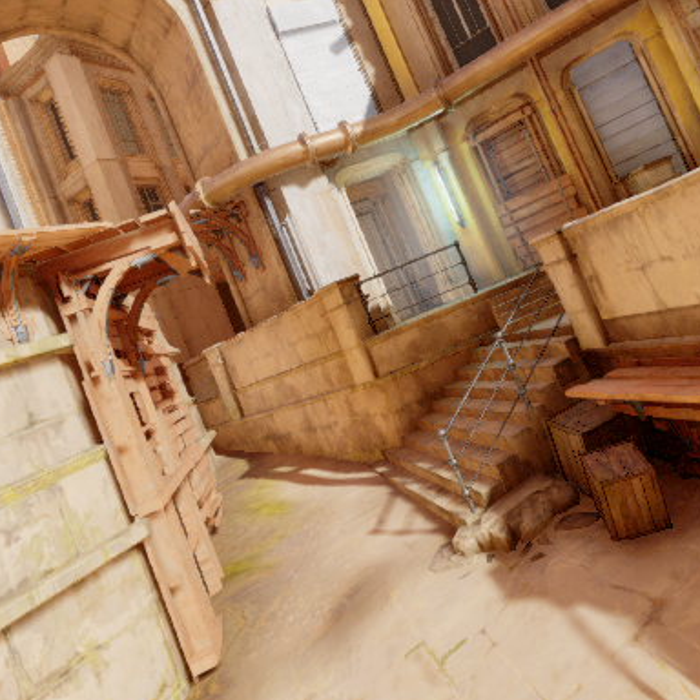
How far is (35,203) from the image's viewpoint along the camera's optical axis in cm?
2039

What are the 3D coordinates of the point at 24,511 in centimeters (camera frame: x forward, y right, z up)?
(601, -302, -145)

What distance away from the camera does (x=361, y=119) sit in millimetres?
12411

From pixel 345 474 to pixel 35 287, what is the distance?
253 inches

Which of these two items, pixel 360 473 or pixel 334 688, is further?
pixel 360 473

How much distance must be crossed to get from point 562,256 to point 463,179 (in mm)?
6388

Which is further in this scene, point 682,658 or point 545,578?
point 545,578

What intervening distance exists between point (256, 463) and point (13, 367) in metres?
7.89

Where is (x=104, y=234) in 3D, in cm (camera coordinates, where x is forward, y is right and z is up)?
(669, -275, 135)

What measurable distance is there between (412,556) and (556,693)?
255 centimetres

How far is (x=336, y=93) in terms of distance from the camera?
1231 centimetres

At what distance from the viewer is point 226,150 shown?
1239 centimetres

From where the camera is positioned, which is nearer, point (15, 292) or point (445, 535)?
point (15, 292)

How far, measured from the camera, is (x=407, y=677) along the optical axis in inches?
222

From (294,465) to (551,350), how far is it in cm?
668

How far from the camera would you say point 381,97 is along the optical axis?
12.5m

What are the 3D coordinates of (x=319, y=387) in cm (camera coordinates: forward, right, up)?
(1178, -55, -66)

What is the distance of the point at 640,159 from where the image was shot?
1059 cm

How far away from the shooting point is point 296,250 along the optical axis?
38.9 ft

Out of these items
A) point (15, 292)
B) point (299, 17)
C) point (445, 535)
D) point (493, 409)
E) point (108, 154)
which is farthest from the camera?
point (108, 154)

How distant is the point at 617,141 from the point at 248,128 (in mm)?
7522

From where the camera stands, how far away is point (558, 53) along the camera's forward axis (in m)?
10.6

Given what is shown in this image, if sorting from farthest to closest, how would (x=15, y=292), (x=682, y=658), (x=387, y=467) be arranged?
1. (x=387, y=467)
2. (x=15, y=292)
3. (x=682, y=658)
